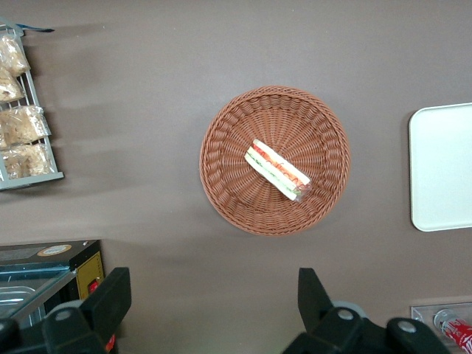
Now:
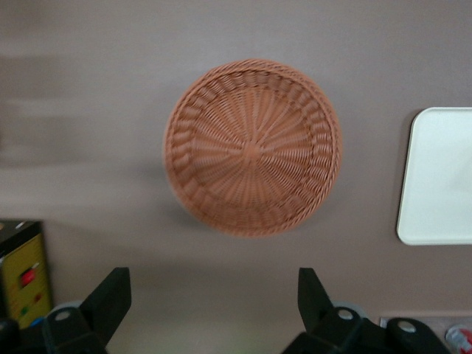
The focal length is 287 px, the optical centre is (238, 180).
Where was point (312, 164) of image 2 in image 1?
[326, 168]
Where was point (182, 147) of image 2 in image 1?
[214, 164]
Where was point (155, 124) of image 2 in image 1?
[190, 148]
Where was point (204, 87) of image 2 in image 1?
[229, 113]
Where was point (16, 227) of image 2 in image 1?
[83, 244]
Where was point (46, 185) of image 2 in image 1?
[103, 209]
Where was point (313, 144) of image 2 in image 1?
[325, 150]
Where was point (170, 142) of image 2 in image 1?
[205, 161]
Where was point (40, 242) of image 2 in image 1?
[100, 258]
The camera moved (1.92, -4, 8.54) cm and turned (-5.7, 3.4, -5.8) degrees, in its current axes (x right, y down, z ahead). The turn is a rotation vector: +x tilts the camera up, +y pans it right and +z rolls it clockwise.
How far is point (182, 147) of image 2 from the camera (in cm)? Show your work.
Same point in image 1: (214, 164)
Lens distortion: small
Corrected for the turn = (214, 164) rotated by (5.7, -3.4, 5.8) degrees = (200, 132)
Shift in x = 200 - 182 = 18 px
Pixels from centre = 200 - 238 = -38 px
Depth = (focal length * move right - pixels from centre * move ahead) / shift = (287 * 1.92 - (-38) * 8.54) / 18 = (551.04 - (-324.52)) / 18 = 875.56 / 18 = 48.6 cm
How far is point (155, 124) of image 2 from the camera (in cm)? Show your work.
Same point in image 1: (190, 148)
Lens distortion: small
Corrected for the turn = (190, 148) rotated by (5.7, -3.4, 5.8) degrees = (176, 112)
Shift in x = 176 - 155 = 21 px
Pixels from centre = 176 - 238 = -62 px
Depth = (focal length * move right - pixels from centre * move ahead) / shift = (287 * 1.92 - (-62) * 8.54) / 21 = (551.04 - (-529.48)) / 21 = 1080.52 / 21 = 51.5 cm
